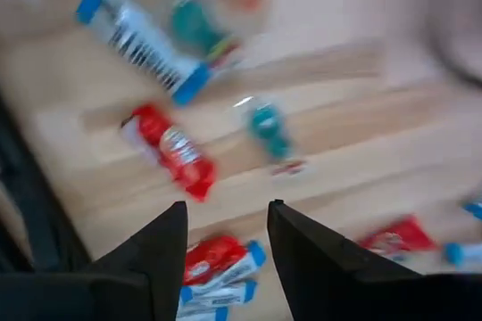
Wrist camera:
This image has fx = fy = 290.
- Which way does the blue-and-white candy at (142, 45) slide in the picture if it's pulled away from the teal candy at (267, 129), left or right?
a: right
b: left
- b
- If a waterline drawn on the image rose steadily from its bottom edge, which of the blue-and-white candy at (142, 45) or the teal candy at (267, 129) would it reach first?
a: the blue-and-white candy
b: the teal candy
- b
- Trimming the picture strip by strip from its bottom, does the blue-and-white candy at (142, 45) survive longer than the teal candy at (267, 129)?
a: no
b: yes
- b
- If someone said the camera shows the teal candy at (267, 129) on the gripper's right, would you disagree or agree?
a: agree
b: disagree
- a
